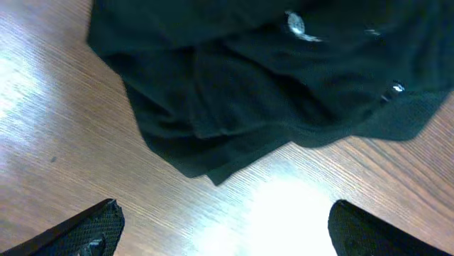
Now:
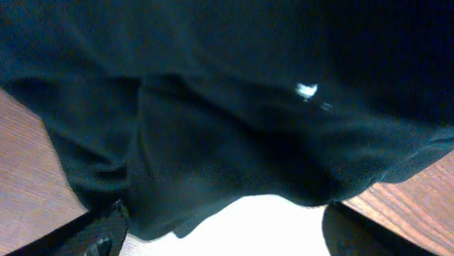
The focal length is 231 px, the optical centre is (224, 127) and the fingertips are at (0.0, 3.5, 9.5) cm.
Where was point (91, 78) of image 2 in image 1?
[161, 50]
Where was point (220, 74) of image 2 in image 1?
[248, 28]
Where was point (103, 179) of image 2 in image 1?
[164, 128]
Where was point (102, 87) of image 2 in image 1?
[167, 57]
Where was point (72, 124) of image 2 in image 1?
[146, 83]
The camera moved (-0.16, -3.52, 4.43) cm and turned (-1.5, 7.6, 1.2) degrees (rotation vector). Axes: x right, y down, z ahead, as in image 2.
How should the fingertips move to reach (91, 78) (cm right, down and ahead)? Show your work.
Match in image 1: (161, 50)
Lens distortion: small
With the camera's turn undone = (161, 50) rotated by (1.5, -7.6, -1.2) degrees = (124, 41)
Shift in y = 41 - 78 = -37 px
Pixels from centre = 41 - 127 = -86 px
Depth = (focal length * move down - pixels from centre * move ahead) / shift = (231 * (-3.52) - (-86) * 4.43) / (-37) = (-813.12 - (-380.98)) / (-37) = -432.14 / (-37) = 11.7 cm
Right of the camera = (x - centre x) * depth / focal length = (91 - 224) * 11.7 / 231 = -6.7 cm
Down from the camera = (y - centre y) * depth / focal length = (78 - 127) * 11.7 / 231 = -2.5 cm
From the fingertips = (right, down, depth) - fingertips = (-6.7, -2.5, 11.7) - (0.0, 3.5, 9.5) = (-6.7, -6.0, 2.2) cm
Between the fingers? no
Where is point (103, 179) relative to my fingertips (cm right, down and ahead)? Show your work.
Match in image 1: (164, 128)
Lens distortion: small
With the camera's turn undone = (164, 128) rotated by (1.5, -7.6, -1.2) degrees = (130, 123)
Shift in y = 123 - 179 = -56 px
Pixels from centre = 123 - 127 = -4 px
Depth = (focal length * move down - pixels from centre * move ahead) / shift = (231 * (-3.52) - (-4) * 4.43) / (-56) = (-813.12 - (-17.72)) / (-56) = -795.4 / (-56) = 14.2 cm
Right of the camera ≈ -7.6 cm
Down from the camera ≈ 3.2 cm
From the fingertips = (right, down, depth) - fingertips = (-7.6, 3.2, 14.2) - (0.0, 3.5, 9.5) = (-7.6, -0.3, 4.7) cm
Between the fingers? no
